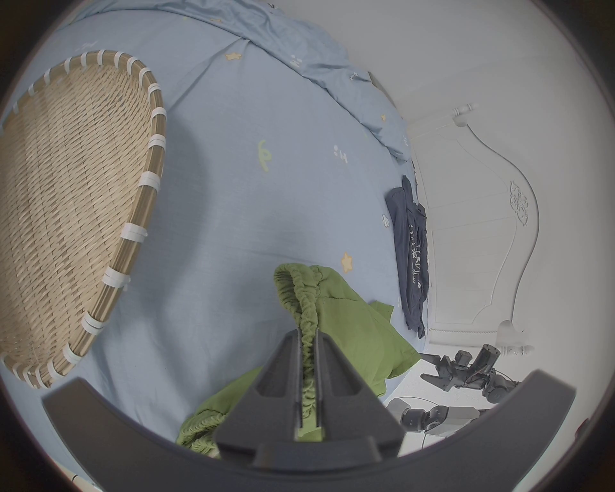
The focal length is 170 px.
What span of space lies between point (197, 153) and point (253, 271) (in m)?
0.15

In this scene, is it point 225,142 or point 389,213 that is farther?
point 389,213

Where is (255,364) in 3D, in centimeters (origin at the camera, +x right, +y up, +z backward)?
(-6.3, -14.2, -16.8)

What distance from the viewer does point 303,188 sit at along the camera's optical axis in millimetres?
254

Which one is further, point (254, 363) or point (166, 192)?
point (254, 363)

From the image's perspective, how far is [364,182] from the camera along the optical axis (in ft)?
1.30

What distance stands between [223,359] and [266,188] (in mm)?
213

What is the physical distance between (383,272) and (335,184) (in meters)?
0.26

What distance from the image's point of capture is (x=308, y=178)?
0.866 feet

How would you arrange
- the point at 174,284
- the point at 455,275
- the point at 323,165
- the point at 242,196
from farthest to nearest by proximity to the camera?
the point at 455,275 → the point at 323,165 → the point at 242,196 → the point at 174,284

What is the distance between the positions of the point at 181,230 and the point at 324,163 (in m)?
0.27

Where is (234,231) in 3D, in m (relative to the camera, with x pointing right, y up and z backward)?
(-0.082, 0.017, -0.177)

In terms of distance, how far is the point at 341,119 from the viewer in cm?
38.1

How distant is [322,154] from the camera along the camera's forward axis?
30.1cm

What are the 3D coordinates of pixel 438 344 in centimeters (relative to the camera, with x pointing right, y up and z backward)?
(68.4, -51.5, -64.7)

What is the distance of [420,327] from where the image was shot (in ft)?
1.74

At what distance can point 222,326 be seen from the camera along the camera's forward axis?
15.4cm

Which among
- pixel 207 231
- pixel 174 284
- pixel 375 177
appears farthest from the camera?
pixel 375 177

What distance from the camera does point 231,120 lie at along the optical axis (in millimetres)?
183

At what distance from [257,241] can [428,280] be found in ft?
2.42

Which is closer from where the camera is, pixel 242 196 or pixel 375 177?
pixel 242 196

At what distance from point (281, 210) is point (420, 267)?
65.3 cm

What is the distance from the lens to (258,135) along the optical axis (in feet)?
0.69
